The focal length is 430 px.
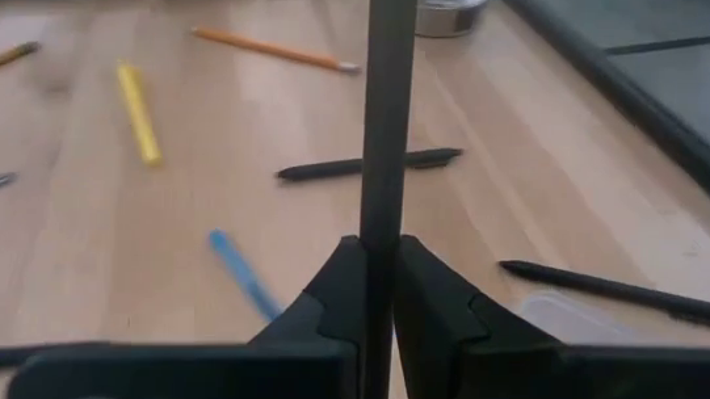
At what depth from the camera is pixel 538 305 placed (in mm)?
255

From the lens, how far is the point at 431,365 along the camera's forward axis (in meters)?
0.07

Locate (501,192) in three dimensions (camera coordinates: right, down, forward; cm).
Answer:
(10.8, -0.5, 31.6)

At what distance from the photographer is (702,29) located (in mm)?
2385

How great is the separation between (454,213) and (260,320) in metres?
0.15

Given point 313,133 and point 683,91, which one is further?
point 683,91

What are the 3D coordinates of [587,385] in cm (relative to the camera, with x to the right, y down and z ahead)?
(1.9, 1.5, 3.5)

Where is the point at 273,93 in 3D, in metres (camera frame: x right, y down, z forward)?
(-0.072, -0.094, 0.373)

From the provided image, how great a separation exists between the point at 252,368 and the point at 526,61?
471 millimetres

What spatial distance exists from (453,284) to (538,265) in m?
0.22

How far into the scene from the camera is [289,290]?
249mm

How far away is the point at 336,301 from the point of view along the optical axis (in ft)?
0.23

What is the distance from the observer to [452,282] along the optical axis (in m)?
0.08

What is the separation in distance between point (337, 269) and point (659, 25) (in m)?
3.03

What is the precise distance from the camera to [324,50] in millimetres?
423

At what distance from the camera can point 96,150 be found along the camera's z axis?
0.31 m

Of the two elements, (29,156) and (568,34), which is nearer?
(29,156)

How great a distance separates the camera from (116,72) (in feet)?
1.23

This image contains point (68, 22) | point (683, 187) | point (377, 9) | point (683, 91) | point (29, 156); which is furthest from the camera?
point (683, 91)

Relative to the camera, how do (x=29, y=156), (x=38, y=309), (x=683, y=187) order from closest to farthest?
(x=38, y=309)
(x=29, y=156)
(x=683, y=187)

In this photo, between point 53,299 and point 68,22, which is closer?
point 53,299

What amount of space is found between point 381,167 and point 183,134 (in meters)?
0.28

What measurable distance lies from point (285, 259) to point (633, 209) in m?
0.25
